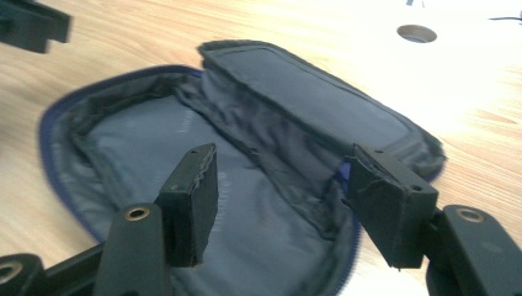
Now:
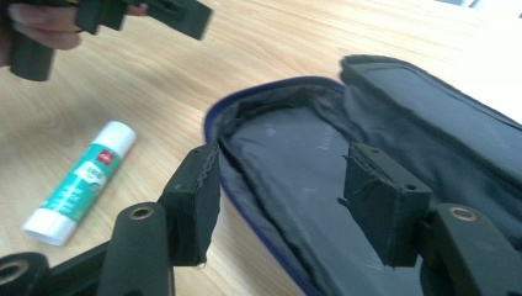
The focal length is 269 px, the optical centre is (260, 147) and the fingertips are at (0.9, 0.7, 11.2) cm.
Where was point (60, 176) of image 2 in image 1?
out of view
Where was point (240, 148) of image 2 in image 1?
[96, 143]
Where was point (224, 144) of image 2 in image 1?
[76, 142]
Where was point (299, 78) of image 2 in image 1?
[156, 67]
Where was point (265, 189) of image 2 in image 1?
[116, 178]
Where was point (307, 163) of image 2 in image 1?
[164, 148]
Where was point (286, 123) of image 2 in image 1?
[148, 113]
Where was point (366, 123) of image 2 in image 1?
[221, 103]
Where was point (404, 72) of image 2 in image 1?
[263, 52]
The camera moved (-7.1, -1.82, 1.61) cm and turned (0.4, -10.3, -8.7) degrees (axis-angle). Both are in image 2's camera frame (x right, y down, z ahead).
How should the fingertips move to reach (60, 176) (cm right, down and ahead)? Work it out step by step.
Match in image 1: out of view, so can't triangulate
Estimated depth ≈ 21.7 cm
Right of the camera ≈ -16.3 cm
Down from the camera ≈ 2.4 cm
From the fingertips = (right, down, depth) − fingertips = (-16.3, 2.4, 21.7) − (0.9, 0.7, 11.2) = (-17.2, 1.7, 10.5) cm
Between the fingers? no
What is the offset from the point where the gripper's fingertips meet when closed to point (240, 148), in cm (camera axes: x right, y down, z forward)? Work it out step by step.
Match in image 1: (96, 143)
Lens distortion: small
With the camera's turn undone = (96, 143) rotated by (-0.4, 10.3, 8.7) degrees = (158, 126)
Parallax in x = 158 − 240 = -82 px
Pixels from centre = 158 − 260 = -102 px
Depth = (focal length × move right − pixels from centre × move ahead) ÷ parallax = (269 × (-7.1) − (-102) × 1.61) ÷ (-82) = (-1909.9 − (-164.22)) ÷ (-82) = -1745.68 ÷ (-82) = 21.3 cm
Right of the camera = (x − centre x) × depth ÷ focal length = (240 − 260) × 21.3 ÷ 269 = -1.6 cm
Down from the camera = (y − centre y) × depth ÷ focal length = (148 − 147) × 21.3 ÷ 269 = 0.1 cm
From the fingertips = (right, down, depth) − fingertips = (-1.6, 0.1, 21.3) − (0.9, 0.7, 11.2) = (-2.5, -0.6, 10.1) cm
Between the fingers? no
